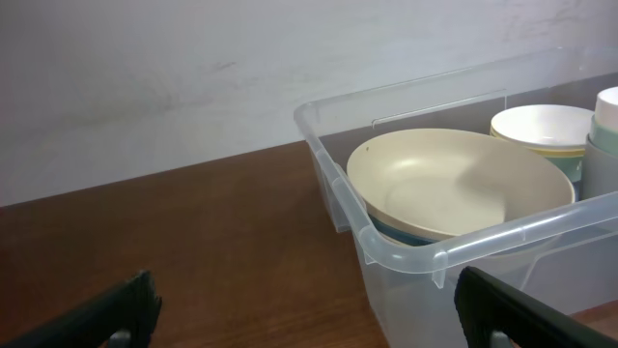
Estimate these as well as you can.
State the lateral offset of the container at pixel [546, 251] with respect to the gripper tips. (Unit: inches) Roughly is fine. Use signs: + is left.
-5
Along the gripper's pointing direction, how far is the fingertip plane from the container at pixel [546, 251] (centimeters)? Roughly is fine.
7
